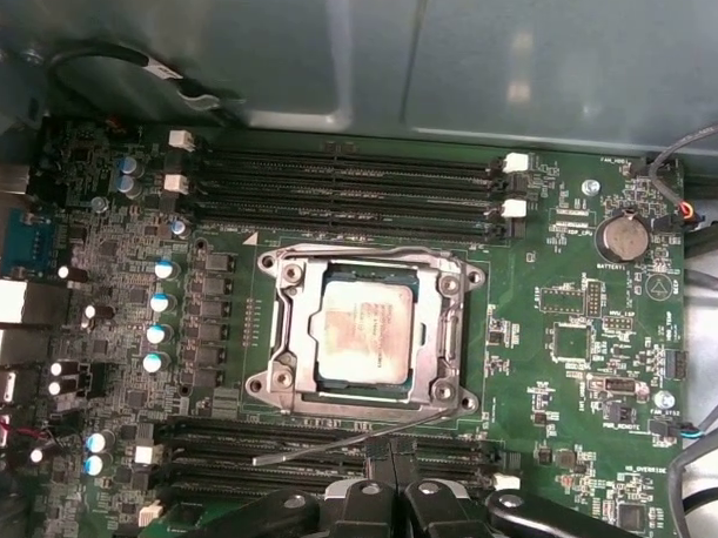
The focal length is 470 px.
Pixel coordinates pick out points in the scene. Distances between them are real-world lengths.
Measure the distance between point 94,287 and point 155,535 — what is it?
11.0cm

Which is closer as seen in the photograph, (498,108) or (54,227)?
(498,108)

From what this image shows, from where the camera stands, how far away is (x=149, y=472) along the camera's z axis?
0.608 feet

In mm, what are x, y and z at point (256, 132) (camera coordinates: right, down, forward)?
(-48, -65, 222)

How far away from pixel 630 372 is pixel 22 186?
0.274m

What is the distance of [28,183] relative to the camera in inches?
7.64

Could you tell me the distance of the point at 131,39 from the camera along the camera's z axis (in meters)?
0.165

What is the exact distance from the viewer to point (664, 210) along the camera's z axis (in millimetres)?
215

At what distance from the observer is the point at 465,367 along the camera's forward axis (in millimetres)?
207

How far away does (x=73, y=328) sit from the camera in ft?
0.691

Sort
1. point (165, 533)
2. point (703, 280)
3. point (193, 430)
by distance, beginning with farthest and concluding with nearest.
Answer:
point (703, 280) → point (193, 430) → point (165, 533)

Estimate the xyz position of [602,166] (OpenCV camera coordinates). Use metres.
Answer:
(0.114, -0.048, 0.218)

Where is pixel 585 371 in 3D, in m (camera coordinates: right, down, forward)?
(0.102, 0.046, 0.206)

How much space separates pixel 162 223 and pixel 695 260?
0.258 metres

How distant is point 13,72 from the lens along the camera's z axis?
0.169 m

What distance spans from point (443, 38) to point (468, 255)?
0.097 meters

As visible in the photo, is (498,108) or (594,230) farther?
(594,230)

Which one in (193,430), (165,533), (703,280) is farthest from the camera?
(703,280)

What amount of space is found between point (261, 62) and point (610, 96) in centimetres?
13.1

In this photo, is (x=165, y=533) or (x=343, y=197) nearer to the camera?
(x=165, y=533)

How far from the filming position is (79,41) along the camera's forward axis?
16.5 cm

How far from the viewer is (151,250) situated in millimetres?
215

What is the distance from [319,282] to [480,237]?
0.245ft
